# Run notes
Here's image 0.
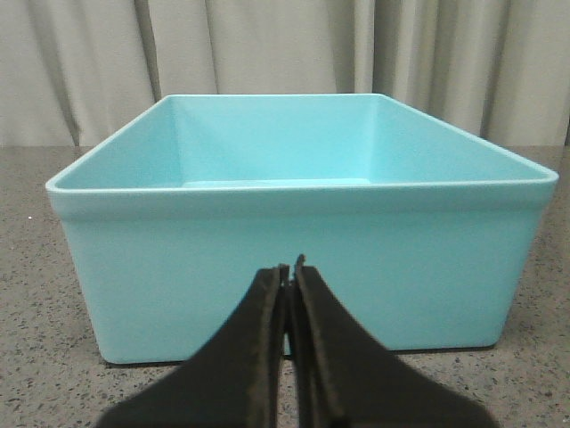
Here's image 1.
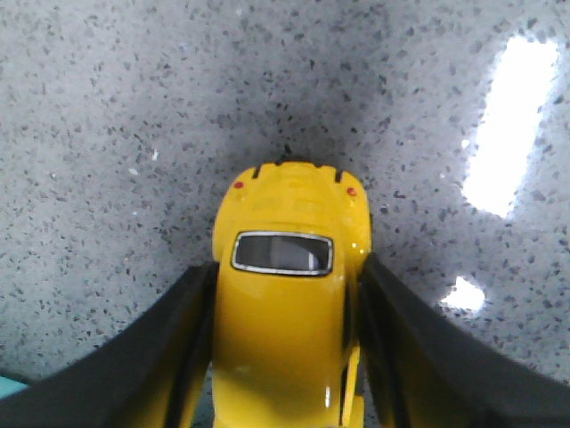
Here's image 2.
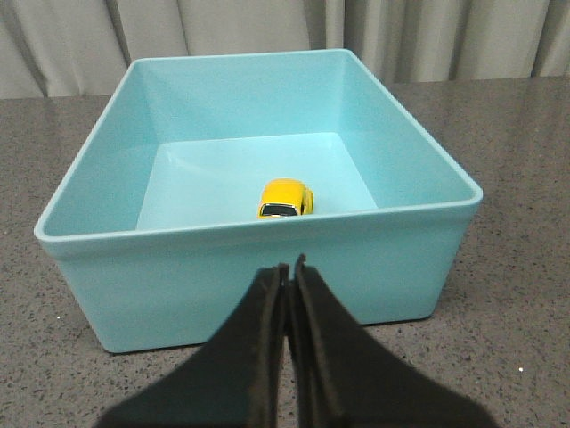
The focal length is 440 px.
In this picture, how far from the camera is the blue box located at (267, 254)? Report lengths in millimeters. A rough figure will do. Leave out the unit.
237
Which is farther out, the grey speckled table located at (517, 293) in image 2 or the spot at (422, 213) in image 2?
grey speckled table located at (517, 293) in image 2
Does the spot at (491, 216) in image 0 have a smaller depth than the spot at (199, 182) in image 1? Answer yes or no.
no
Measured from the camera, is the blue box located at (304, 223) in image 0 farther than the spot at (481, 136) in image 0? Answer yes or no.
no
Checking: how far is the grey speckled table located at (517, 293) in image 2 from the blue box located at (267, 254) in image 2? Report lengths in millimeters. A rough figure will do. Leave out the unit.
196
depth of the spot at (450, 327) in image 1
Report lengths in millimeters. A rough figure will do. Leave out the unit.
83
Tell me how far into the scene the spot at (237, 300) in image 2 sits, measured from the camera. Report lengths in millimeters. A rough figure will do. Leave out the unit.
259
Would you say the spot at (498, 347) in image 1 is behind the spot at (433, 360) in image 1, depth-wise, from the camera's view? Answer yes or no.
yes
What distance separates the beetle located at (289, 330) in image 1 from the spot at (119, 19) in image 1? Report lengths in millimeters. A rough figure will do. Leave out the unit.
114
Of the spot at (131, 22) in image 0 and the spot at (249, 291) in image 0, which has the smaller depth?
spot at (249, 291) in image 0
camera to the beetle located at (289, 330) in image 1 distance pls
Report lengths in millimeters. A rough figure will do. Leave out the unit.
103
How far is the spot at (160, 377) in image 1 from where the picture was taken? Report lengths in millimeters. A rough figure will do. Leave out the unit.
76
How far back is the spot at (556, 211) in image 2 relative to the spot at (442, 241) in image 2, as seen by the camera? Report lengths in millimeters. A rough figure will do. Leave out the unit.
148
